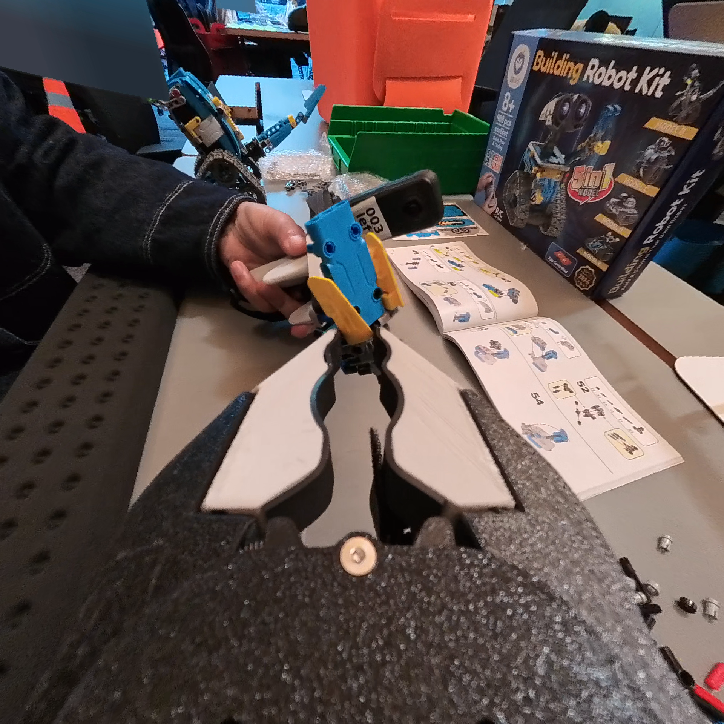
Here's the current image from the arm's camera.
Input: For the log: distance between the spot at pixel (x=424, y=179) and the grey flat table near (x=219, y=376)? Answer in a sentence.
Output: The vector from the spot at pixel (x=424, y=179) to the grey flat table near (x=219, y=376) has a length of 0.243 m.
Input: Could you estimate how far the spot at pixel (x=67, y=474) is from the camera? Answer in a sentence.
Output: The spot at pixel (x=67, y=474) sits 0.190 m from the camera.
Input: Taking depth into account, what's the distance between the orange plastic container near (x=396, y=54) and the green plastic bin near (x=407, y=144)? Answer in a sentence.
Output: The direct distance between the orange plastic container near (x=396, y=54) and the green plastic bin near (x=407, y=144) works out to 0.237 m.
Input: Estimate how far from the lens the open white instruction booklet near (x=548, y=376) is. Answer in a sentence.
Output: The z-distance from the camera to the open white instruction booklet near (x=548, y=376) is 0.292 m.
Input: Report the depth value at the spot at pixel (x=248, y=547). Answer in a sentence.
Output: Along the camera's viewing axis, the spot at pixel (x=248, y=547) is 0.060 m out.
